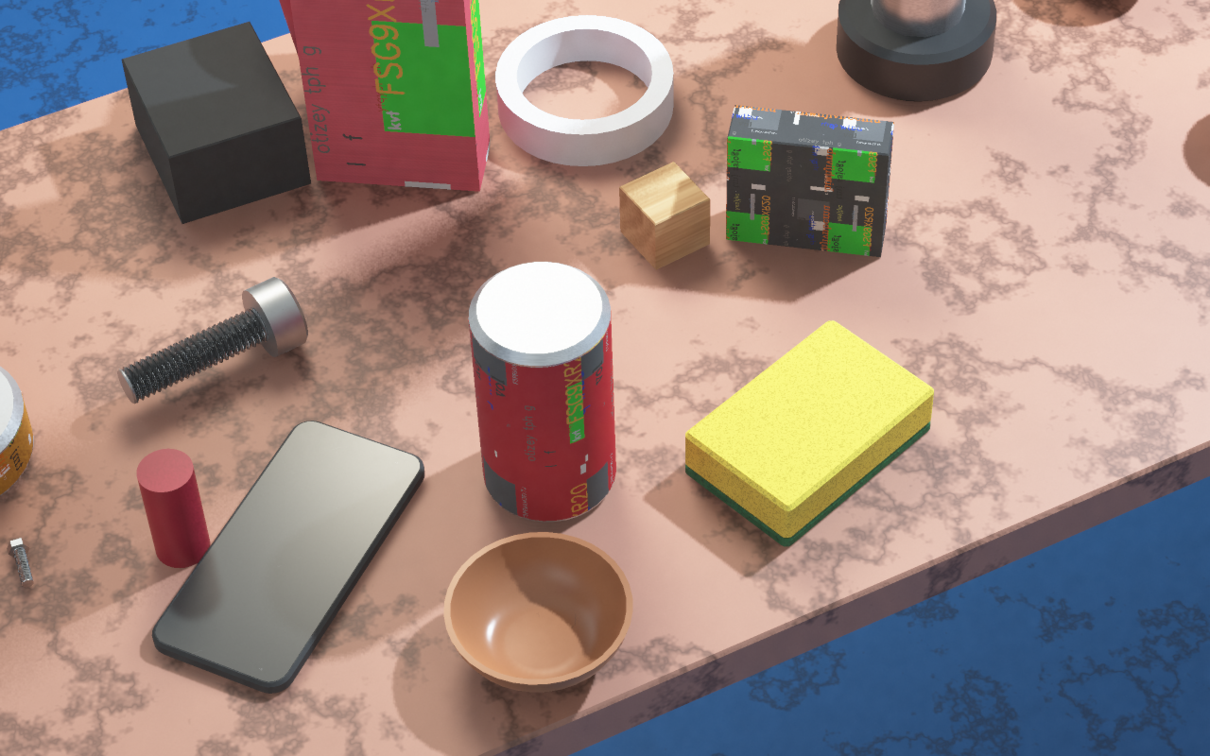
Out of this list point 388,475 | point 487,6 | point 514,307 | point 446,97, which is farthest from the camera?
point 487,6

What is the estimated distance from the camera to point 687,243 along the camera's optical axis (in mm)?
1385

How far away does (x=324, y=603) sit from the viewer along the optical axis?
4.049ft

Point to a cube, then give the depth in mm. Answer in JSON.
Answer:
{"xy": [665, 215], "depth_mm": 1364}

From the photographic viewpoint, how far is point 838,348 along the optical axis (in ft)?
4.278

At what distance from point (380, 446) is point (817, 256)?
0.262m

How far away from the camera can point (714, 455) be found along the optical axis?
126.1cm

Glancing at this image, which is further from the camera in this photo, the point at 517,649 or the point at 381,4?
the point at 381,4

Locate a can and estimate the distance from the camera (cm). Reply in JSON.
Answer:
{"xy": [544, 390], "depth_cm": 119.6}

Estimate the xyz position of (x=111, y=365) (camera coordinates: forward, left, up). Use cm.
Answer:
(135.0, 25.6, 0.7)

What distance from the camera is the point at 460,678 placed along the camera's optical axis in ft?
3.980

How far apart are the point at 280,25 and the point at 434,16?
114.7 cm

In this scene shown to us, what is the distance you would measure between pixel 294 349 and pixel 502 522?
0.162 m

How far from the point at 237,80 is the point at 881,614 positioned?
0.461 meters

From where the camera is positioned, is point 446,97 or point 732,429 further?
point 446,97

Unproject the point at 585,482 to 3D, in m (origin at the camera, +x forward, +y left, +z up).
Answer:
(1.255, 0.009, -0.050)

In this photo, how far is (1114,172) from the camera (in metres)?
1.426

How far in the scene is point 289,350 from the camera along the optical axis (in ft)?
4.405

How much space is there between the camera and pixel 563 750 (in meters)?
1.212
